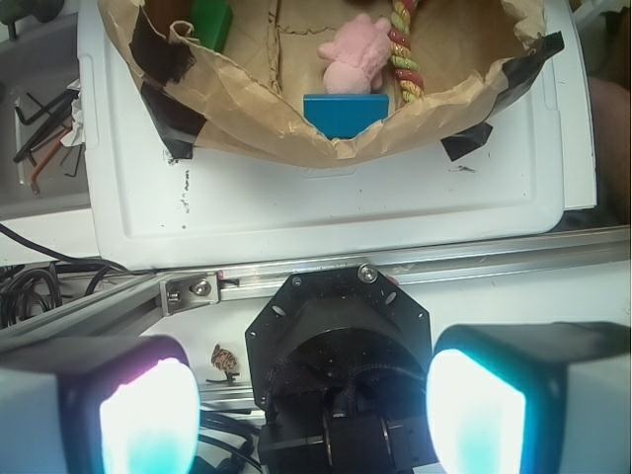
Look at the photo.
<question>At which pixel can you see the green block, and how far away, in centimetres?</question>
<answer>(x=210, y=21), 25 cm</answer>
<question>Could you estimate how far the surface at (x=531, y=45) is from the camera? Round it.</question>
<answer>15 cm.</answer>
